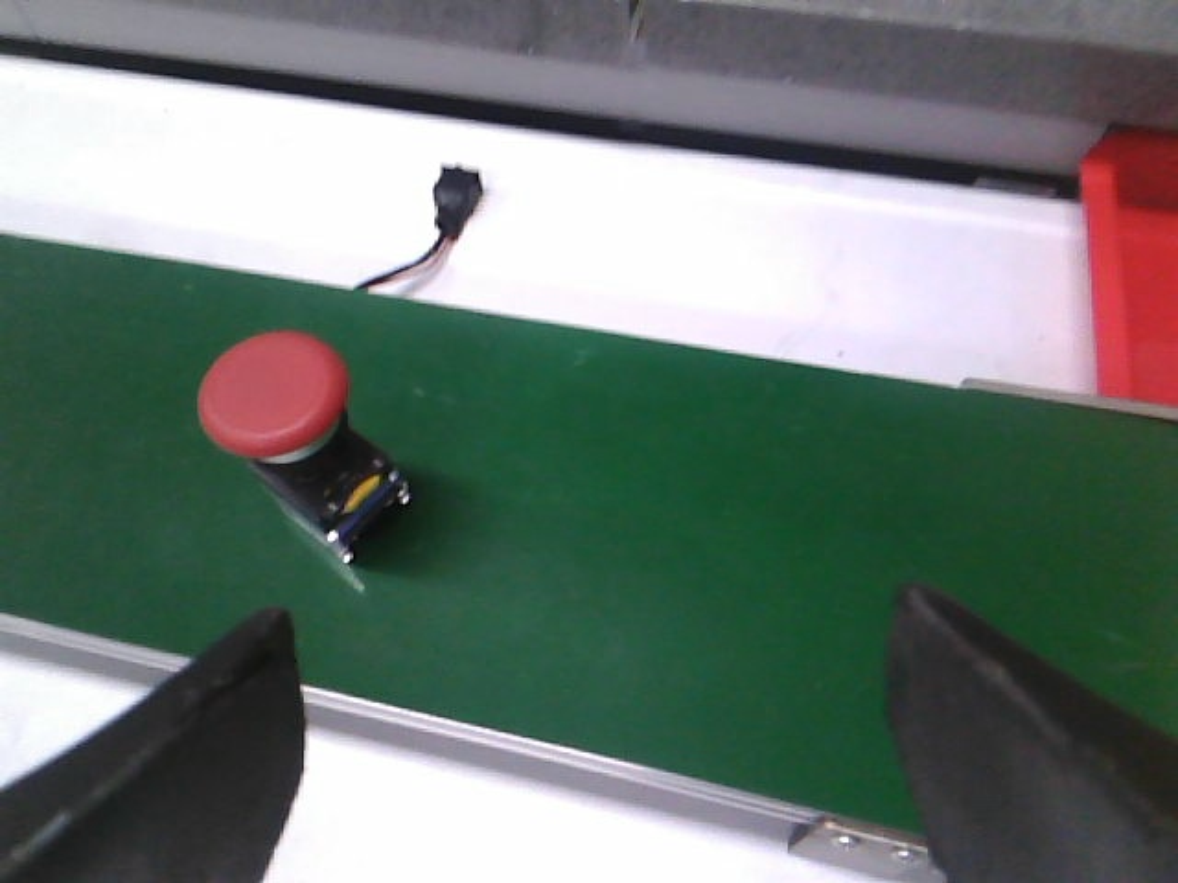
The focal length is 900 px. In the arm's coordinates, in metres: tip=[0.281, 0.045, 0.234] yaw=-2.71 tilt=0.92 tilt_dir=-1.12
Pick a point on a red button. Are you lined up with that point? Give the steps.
Red button: pixel (271, 396)
Spot straight below the gripper: (629, 871)
Error right in the picture ≈ -0.082 m
Error up in the picture ≈ 0.090 m
Picture right, in the arm's axes = (cos(yaw), sin(yaw)) = (cos(-2.71), sin(-2.71)) = (-0.908, -0.418)
Picture up, in the arm's axes = (-sin(yaw), cos(yaw)) = (0.418, -0.908)
Move = error right × picture right + error up × picture up = -0.082 × (-0.908, -0.418) + 0.090 × (0.418, -0.908) = (0.112, -0.047) m
Target = tip + move = (0.281, 0.045) + (0.112, -0.047) = (0.393, -0.002) m
Distance to move = √(0.112² + (-0.047)²) = 0.121 m
Lined up (within 0.02 m)? 0.121 ≥ 0.02, so no
